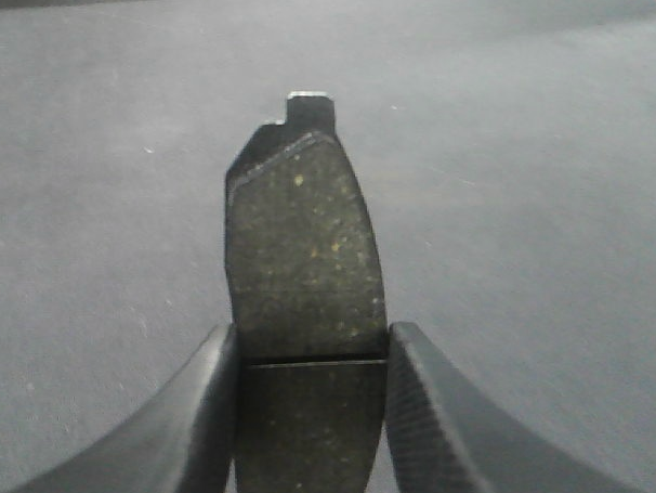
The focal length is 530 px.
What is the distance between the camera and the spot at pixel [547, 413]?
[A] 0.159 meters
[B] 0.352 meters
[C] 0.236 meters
B
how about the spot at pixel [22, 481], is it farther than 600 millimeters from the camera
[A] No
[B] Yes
A
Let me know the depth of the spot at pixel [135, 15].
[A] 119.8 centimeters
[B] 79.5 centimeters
B
